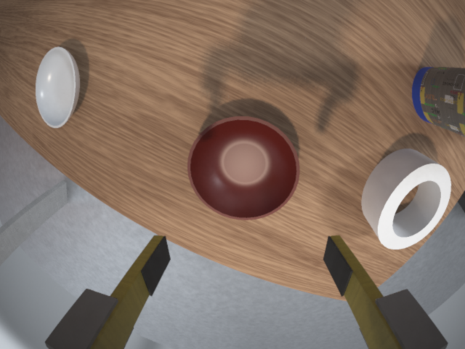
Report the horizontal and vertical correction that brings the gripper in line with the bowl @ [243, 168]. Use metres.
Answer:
left by 0.003 meters; up by 0.021 meters
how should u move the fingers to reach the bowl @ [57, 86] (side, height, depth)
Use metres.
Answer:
left by 0.267 meters; up by 0.142 meters; forward by 0.110 meters
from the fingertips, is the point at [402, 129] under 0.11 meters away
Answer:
no
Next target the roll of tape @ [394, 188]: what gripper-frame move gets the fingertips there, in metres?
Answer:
right by 0.143 meters; up by 0.015 meters; forward by 0.060 meters
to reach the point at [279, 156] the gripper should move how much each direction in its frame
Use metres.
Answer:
right by 0.031 meters; up by 0.036 meters; forward by 0.101 meters
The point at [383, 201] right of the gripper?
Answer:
yes
